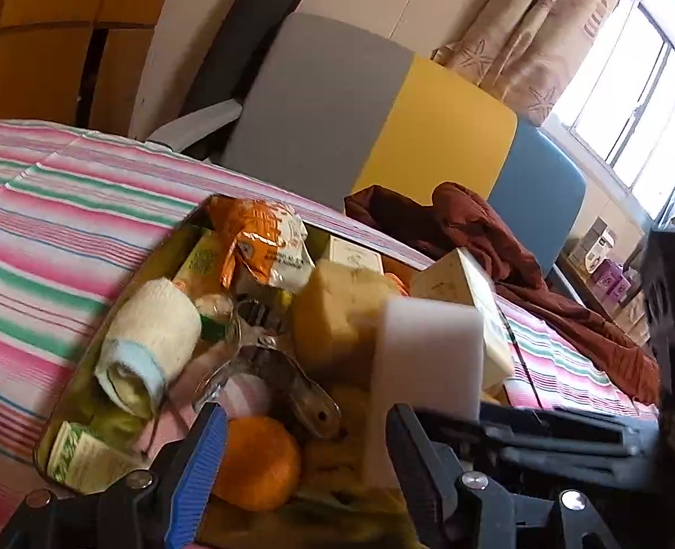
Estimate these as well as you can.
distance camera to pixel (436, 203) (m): 0.56
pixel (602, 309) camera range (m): 0.98
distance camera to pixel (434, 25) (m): 0.98
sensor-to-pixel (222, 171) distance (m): 0.47
